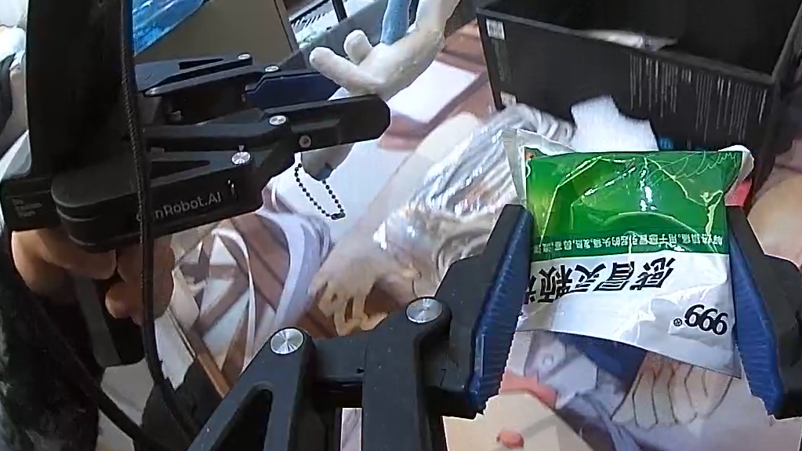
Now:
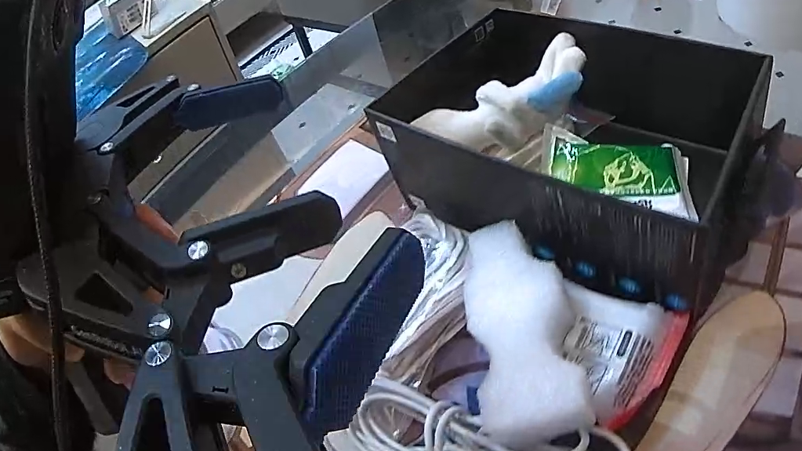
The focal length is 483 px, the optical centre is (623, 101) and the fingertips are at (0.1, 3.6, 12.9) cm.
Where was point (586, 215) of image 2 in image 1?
[677, 83]
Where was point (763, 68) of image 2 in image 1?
out of view
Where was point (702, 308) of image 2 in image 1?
[760, 180]
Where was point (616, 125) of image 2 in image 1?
[678, 47]
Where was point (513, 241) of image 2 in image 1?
[611, 109]
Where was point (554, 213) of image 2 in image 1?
[649, 85]
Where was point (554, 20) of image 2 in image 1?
out of view
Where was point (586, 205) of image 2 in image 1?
[679, 73]
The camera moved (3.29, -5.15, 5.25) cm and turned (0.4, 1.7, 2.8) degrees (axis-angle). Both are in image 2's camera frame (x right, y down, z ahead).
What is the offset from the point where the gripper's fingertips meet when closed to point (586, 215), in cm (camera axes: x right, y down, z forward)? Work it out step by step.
Same point in image 1: (677, 83)
Lens distortion: small
Corrected for the turn = (677, 83) rotated by (-0.4, -1.7, -2.8) degrees = (662, 84)
Disparity in y = 84 - 215 = -131 px
Pixels from centre = 84 - 101 = -17 px
Depth = (focal length * move down - pixels from centre * move ahead) / disparity = (483 * (-5.15) - (-17) * 5.25) / (-131) = (-2487.45 - (-89.25)) / (-131) = -2398.2 / (-131) = 18.3 cm
Right of the camera = (x - centre x) * depth / focal length = (586 - 623) * 18.3 / 483 = -1.4 cm
Down from the camera = (y - centre y) * depth / focal length = (215 - 101) * 18.3 / 483 = 4.3 cm
From the fingertips = (right, down, depth) - fingertips = (-1.4, 4.3, 18.3) - (0.1, 3.6, 12.9) = (-1.5, 0.7, 5.4) cm
Between the fingers? no
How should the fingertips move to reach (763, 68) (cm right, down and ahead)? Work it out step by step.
Same point in image 1: out of view, so can't triangulate
Depth by eye ~ 23.1 cm
Right of the camera ~ 7.0 cm
Down from the camera ~ -1.6 cm
From the fingertips = (right, down, depth) - fingertips = (7.0, -1.6, 23.1) - (0.1, 3.6, 12.9) = (6.9, -5.2, 10.2) cm
Between the fingers? no
